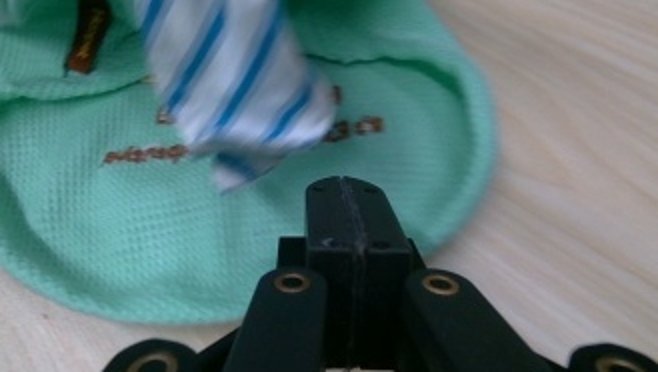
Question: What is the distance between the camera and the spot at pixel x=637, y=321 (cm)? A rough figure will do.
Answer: 13 cm

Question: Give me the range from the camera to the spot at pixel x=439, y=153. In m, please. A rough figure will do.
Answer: 0.15 m

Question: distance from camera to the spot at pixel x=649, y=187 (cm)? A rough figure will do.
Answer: 14 cm

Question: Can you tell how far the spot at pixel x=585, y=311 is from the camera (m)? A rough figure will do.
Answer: 0.13 m

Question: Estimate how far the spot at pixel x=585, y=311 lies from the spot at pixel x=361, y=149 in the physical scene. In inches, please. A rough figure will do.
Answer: 3 in

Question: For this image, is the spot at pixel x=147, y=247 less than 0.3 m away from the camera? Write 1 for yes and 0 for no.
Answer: 1

